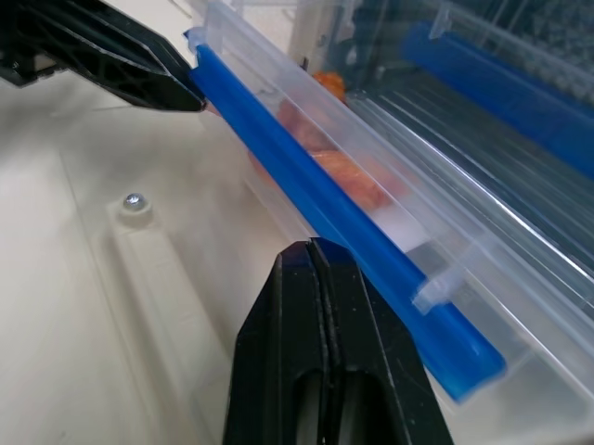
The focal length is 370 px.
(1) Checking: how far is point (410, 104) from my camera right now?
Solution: around 27.1 cm
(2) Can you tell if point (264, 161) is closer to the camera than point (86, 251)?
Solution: yep
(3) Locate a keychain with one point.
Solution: keychain not found
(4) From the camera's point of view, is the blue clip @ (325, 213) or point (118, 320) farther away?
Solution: point (118, 320)
